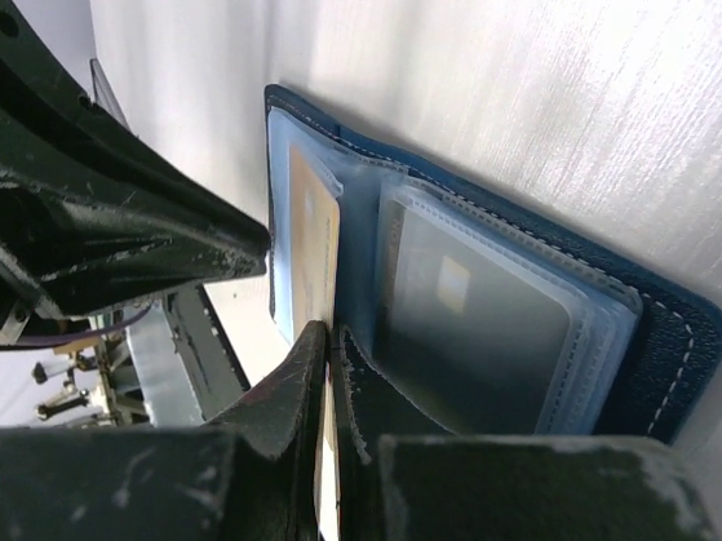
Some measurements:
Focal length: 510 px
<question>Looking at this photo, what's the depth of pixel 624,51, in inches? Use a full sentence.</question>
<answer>Measured from the camera, pixel 624,51 is 3.0 in away.</answer>
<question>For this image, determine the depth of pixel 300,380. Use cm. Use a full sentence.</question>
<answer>Looking through the camera, pixel 300,380 is about 9.8 cm away.</answer>
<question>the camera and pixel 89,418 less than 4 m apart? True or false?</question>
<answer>true</answer>
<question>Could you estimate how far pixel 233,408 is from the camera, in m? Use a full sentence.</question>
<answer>Pixel 233,408 is at a depth of 0.084 m.</answer>
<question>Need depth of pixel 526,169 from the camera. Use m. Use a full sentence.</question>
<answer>From the viewpoint of this photo, pixel 526,169 is 0.098 m away.</answer>
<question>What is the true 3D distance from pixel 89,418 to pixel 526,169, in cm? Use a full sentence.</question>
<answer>Measured point to point, pixel 89,418 and pixel 526,169 are 331.3 cm apart.</answer>
